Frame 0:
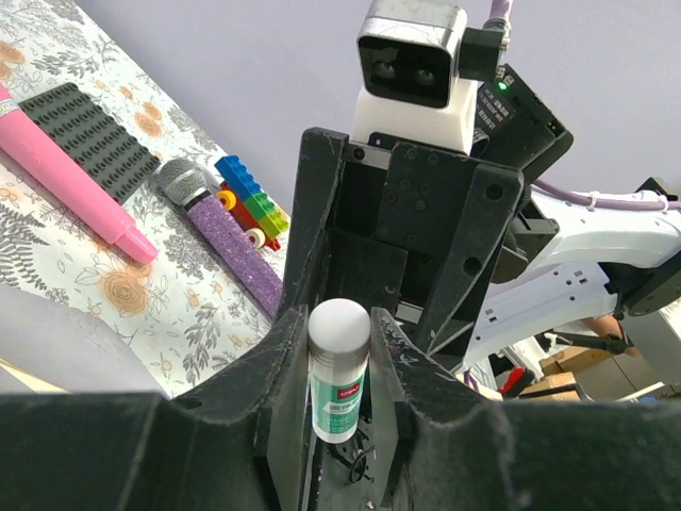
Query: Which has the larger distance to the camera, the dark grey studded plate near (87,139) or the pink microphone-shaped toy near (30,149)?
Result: The dark grey studded plate
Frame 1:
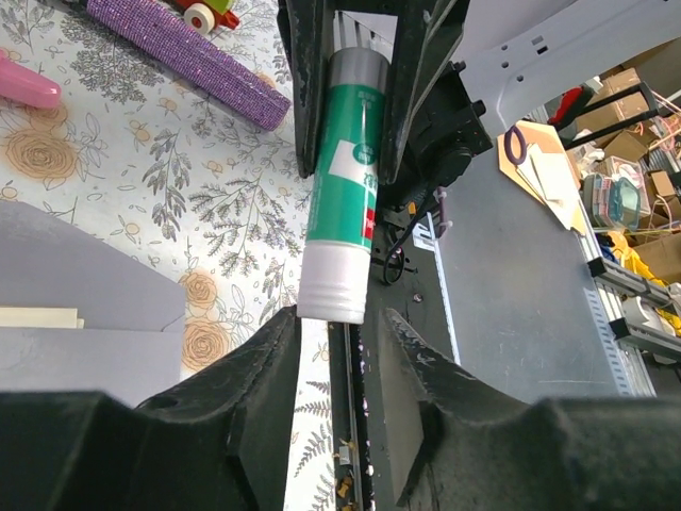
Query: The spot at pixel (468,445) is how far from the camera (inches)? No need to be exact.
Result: About 2 inches
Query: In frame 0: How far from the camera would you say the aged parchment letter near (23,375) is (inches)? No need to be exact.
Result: About 12 inches
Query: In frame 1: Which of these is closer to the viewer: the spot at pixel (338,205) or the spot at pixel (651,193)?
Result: The spot at pixel (338,205)
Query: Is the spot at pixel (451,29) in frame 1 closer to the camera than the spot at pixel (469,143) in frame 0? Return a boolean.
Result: True
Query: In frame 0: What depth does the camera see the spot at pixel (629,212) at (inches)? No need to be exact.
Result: About 16 inches
